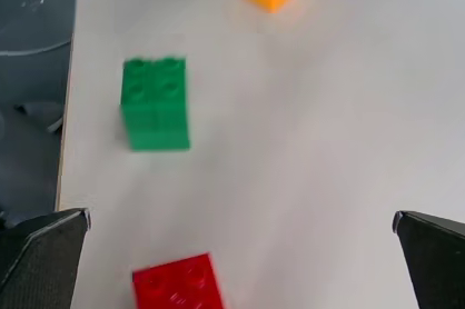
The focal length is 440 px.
The longest visible dimension of the green cube at (152, 99) is 4.4 cm.
Comparing the green cube at (152, 99) with the red cube at (180, 307), the nearer to the camera is the red cube.
Measured across, the green cube at (152, 99) comes to 2.9 cm.
